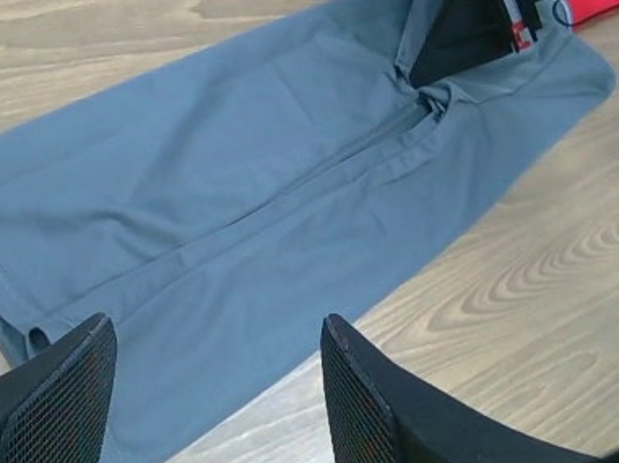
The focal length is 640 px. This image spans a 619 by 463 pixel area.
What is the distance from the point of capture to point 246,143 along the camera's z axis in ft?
1.426

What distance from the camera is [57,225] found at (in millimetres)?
350

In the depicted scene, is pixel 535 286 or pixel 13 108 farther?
pixel 535 286

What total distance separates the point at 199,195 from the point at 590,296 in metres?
0.336

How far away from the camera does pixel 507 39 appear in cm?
48.7

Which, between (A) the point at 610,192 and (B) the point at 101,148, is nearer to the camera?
(B) the point at 101,148

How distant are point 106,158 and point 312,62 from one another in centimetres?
19.0

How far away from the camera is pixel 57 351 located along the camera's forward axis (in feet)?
0.369

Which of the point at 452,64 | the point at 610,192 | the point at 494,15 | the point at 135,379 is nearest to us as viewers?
the point at 135,379

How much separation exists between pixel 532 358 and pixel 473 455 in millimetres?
444

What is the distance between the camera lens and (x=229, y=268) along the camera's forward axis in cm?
39.0

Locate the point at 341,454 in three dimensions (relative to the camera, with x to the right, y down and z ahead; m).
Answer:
(0.006, 0.040, 0.115)

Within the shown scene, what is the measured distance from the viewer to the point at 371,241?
17.86 inches

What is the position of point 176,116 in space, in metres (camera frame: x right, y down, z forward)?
(-0.088, -0.076, 0.417)

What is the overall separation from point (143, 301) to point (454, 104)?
0.305 m

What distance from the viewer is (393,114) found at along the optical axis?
50.8 centimetres

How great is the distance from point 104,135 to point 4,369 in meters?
0.153

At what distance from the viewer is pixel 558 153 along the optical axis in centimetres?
59.4

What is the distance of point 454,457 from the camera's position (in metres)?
0.068

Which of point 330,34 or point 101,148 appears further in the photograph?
point 330,34

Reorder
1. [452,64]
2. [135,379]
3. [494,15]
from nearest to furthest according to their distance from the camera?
[135,379]
[494,15]
[452,64]

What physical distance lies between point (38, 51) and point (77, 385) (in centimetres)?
34.8

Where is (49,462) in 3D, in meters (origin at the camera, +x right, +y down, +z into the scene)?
(-0.040, 0.036, 0.093)
